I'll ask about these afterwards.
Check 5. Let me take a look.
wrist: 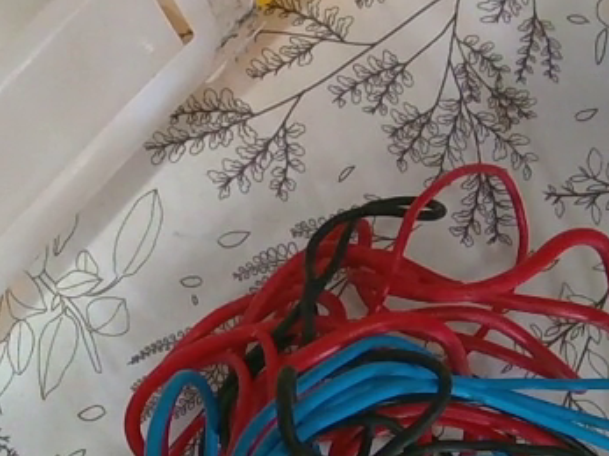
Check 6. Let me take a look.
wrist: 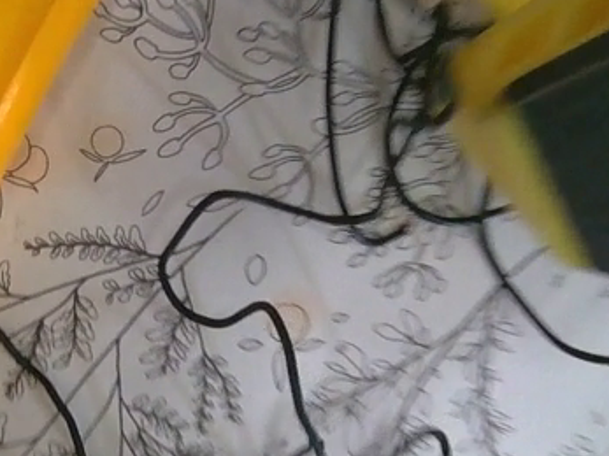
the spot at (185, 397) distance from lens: 14.3 cm
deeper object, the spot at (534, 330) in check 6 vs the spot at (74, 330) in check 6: The spot at (534, 330) in check 6
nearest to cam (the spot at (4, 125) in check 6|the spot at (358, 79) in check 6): The spot at (4, 125) in check 6
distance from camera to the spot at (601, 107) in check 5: 17.1 cm
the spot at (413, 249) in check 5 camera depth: 15.5 cm
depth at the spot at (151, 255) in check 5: 14.5 cm
